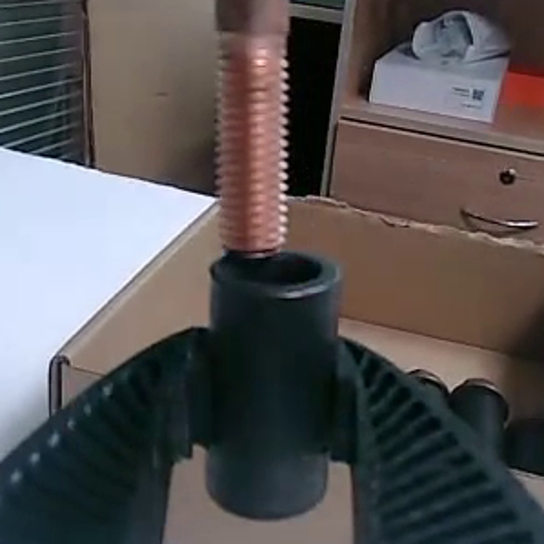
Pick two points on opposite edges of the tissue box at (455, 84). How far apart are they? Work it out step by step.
Real size ~ 16.2 cm
Edges: (373, 75), (500, 90)
Apparent size = sqrt((500 - 373)**2 + (90 - 75)**2) = 128 px
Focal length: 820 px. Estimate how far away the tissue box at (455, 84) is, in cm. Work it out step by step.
Distance from the camera = focal length * real size / apparent size = 820 * 16.2 / 128 = 103.8 cm
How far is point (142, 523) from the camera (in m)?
0.093
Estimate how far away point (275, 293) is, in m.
0.113
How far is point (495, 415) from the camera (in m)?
0.258
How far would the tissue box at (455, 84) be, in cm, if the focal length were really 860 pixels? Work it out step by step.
Distance from the camera = focal length * real size / apparent size = 860 * 16.2 / 128 = 108.8 cm
